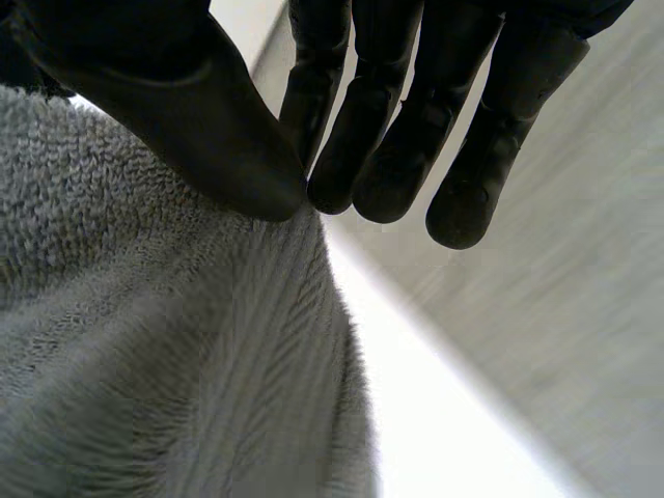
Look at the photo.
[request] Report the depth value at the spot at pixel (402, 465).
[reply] Somewhere near 0.383 meters.
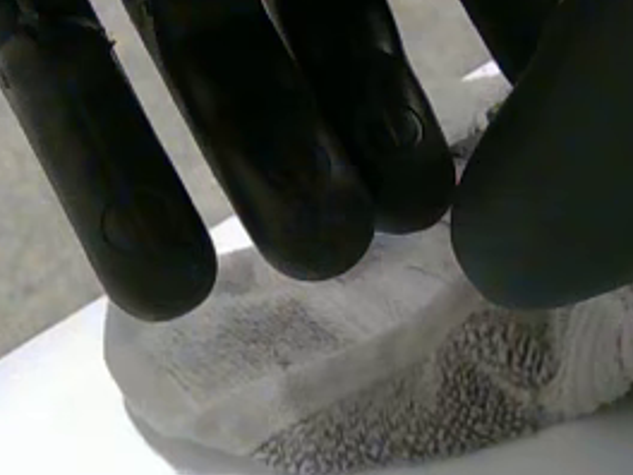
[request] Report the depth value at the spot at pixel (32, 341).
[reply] Somewhere near 0.633 meters.
